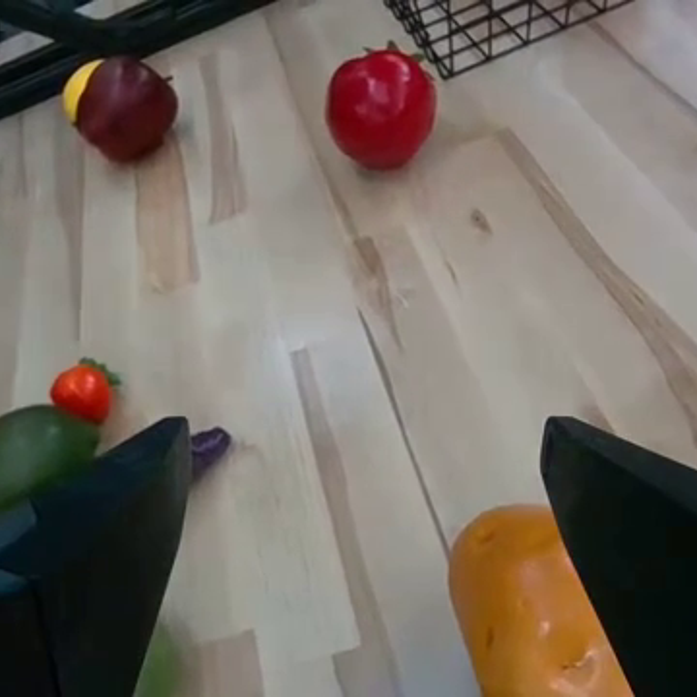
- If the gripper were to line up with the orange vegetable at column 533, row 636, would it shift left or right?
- Right
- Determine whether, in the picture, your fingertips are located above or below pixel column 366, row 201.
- Below
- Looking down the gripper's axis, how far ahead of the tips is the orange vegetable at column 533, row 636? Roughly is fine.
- Approximately 5 cm
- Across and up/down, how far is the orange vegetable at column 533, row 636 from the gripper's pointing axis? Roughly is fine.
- Right by 5 cm, down by 9 cm
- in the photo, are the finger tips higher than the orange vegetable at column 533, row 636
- Yes
